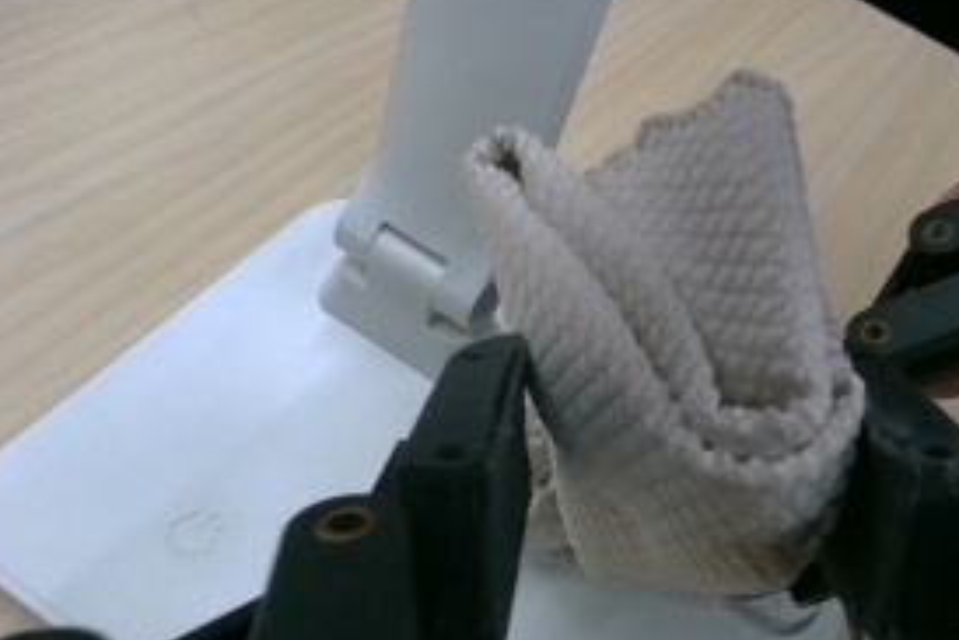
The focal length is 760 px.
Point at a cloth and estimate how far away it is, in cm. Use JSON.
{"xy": [680, 354], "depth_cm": 8.9}
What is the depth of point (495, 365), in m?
0.093
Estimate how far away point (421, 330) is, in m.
0.179
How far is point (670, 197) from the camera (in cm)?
9.3
